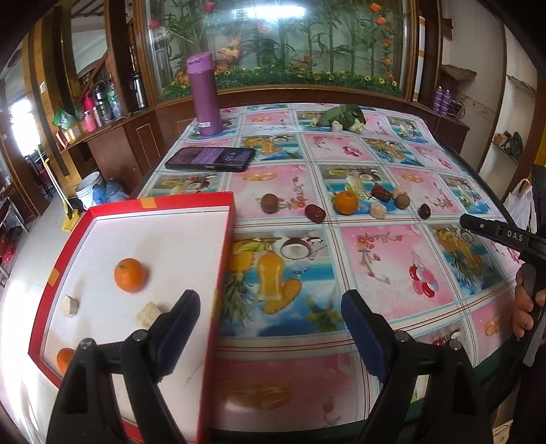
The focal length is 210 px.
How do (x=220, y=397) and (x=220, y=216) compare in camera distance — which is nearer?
(x=220, y=397)

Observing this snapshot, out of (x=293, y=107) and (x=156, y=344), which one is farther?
(x=293, y=107)

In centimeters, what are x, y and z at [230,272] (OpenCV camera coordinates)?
(-4.1, 3.8, 21.6)

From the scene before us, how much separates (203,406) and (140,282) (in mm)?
131

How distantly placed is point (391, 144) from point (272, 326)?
19.88 inches

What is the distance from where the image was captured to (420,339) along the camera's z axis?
14.5cm

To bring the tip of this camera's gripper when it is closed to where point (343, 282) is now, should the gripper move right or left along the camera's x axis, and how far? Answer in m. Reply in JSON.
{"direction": "right", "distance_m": 0.075}

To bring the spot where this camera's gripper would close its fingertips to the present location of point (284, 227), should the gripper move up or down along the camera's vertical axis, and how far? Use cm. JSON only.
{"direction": "up", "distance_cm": 4.4}

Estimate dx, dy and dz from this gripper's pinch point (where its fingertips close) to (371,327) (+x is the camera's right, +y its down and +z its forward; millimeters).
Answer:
(43, 4, -55)

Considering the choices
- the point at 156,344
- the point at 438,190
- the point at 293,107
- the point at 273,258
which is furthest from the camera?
the point at 293,107

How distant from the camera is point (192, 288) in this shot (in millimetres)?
188

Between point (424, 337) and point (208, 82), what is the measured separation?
59.0cm

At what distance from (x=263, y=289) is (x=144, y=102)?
162.3 centimetres

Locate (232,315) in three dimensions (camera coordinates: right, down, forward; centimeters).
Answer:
(-3.4, 7.3, 18.1)

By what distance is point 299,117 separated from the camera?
20.33 inches

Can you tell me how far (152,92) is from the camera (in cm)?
100.4

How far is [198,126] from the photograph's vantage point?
0.507 meters

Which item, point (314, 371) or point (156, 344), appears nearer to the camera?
point (156, 344)

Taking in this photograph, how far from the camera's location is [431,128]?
1037 millimetres

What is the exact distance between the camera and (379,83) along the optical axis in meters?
1.013

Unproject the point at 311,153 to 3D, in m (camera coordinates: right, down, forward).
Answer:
(0.080, -0.157, 0.377)

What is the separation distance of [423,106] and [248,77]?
129.8 cm

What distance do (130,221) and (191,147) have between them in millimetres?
259

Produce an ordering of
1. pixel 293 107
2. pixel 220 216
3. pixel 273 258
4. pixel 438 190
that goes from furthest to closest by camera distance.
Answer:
pixel 293 107 → pixel 438 190 → pixel 220 216 → pixel 273 258

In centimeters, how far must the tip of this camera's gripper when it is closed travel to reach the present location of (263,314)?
6.3

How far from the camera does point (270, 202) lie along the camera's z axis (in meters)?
0.262

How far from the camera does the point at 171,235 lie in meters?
0.235
